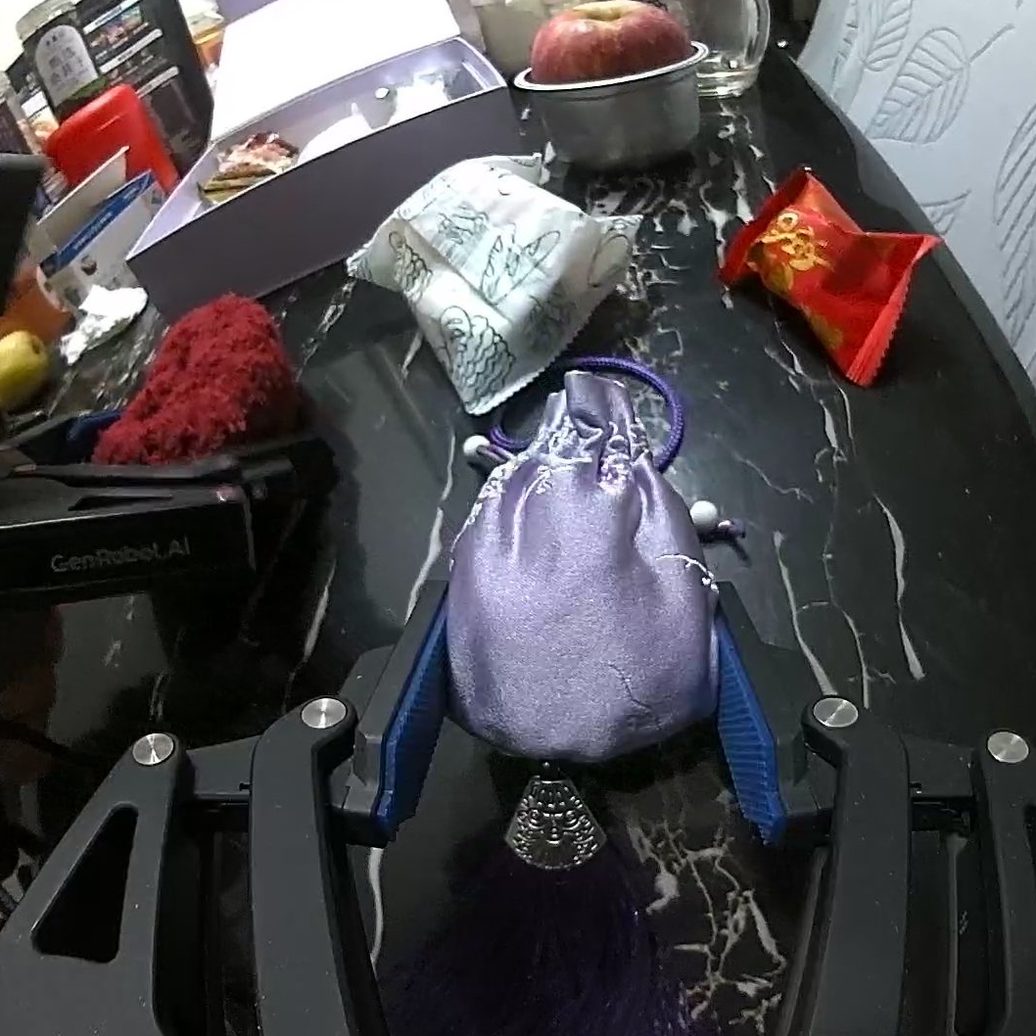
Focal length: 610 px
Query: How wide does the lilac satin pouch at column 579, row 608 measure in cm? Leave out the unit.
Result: 4.6
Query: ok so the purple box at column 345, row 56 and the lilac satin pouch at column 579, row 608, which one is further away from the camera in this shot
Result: purple box
